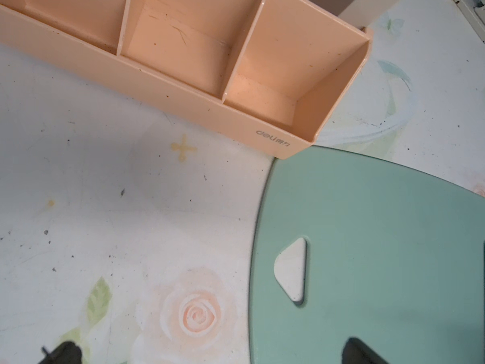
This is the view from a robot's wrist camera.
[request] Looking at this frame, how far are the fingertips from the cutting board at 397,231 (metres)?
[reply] 0.285 metres
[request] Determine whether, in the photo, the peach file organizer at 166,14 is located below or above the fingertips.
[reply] Above
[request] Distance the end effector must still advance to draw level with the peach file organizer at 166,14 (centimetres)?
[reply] 18.6 centimetres
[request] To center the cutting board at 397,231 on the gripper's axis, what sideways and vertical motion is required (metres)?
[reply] Right: 0.202 metres; down: 0.090 metres
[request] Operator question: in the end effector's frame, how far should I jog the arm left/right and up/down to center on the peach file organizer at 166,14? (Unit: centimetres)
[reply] Left: 3.7 centimetres; up: 10.3 centimetres
